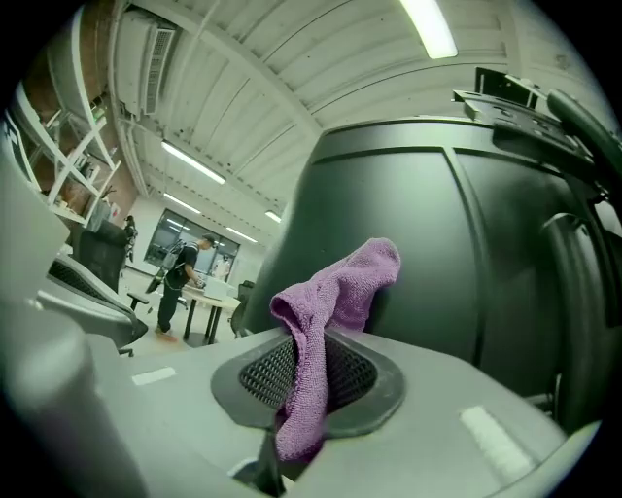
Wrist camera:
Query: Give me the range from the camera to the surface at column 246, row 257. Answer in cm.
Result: Roughly 439.2 cm.
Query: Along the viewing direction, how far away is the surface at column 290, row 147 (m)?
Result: 1.731 m from the camera.
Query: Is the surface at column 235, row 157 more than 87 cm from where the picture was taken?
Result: yes
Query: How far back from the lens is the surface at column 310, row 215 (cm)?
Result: It's 21.3 cm away.
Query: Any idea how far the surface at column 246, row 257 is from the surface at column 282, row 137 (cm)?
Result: Around 363.6 cm.
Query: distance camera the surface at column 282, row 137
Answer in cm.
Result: 160.8 cm.
